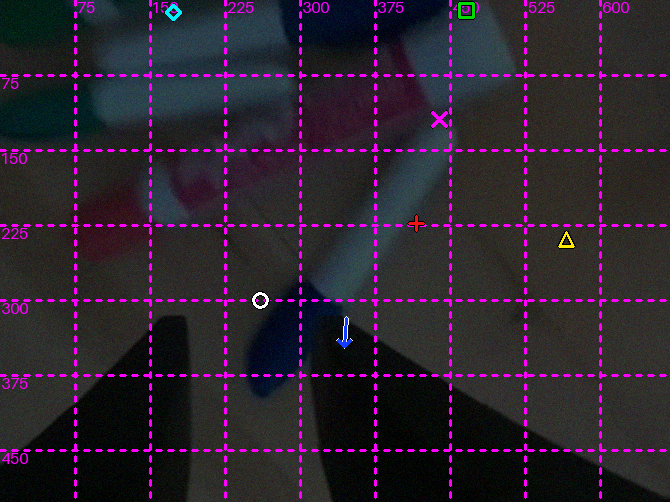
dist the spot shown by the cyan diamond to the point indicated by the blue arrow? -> ~11.0 cm
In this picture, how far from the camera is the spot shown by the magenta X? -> ~17.6 cm
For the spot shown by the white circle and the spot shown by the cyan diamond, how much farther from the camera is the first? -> ~2.9 cm
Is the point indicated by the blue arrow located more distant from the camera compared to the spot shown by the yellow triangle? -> No
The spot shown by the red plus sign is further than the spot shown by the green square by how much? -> ~2.8 cm
